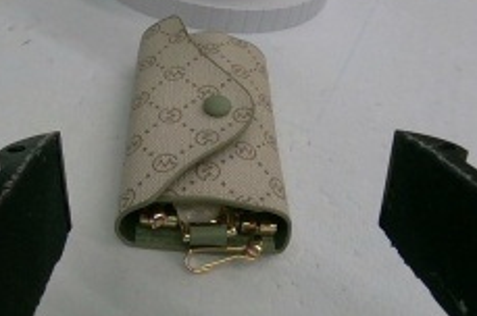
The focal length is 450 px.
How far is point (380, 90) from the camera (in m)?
0.244
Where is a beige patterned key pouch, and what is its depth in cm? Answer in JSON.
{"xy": [203, 200], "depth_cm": 14.8}
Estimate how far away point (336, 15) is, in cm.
29.3
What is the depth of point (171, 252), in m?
0.160
